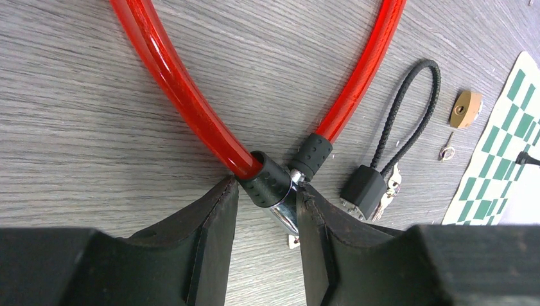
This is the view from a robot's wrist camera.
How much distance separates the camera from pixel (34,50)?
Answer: 9 centimetres
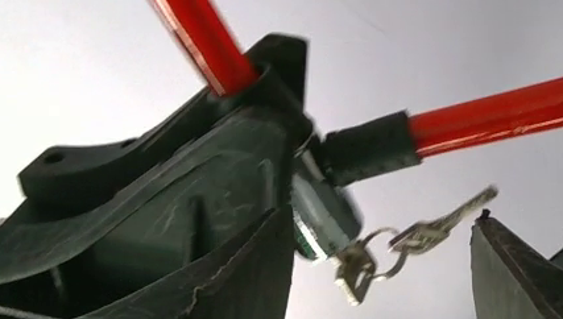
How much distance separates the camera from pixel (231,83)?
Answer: 16 centimetres
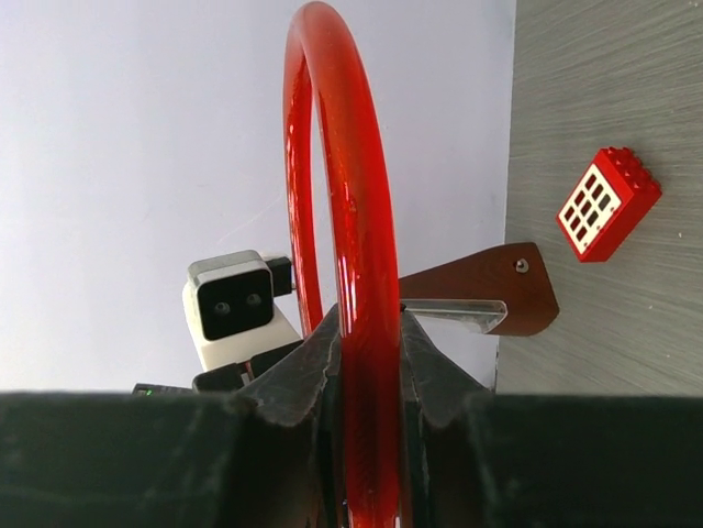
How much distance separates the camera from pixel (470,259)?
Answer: 58 centimetres
